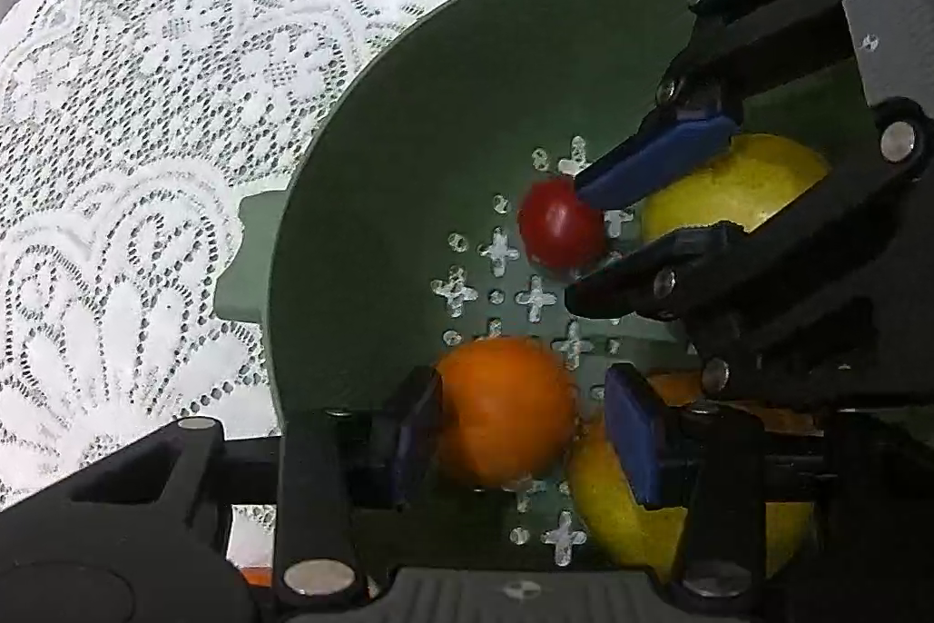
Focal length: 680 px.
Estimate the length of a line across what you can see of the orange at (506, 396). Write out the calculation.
True size ≈ 3.5 cm
Edge pixels: (505, 337), (508, 483)
Size in the image = √((508 - 505)² + (483 - 337)²) = 146 px
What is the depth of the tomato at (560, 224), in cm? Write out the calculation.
True size ≈ 2.7 cm
Edge pixels: (520, 232), (602, 216)
Size in the image = √((602 - 520)² + (232 - 216)²) = 84 px
Depth = focal length × true size / size in the image = 680 × 2.7 / 84 = 21.9 cm
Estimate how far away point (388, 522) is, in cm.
14.5
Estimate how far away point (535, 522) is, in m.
0.196
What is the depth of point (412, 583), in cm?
6.0
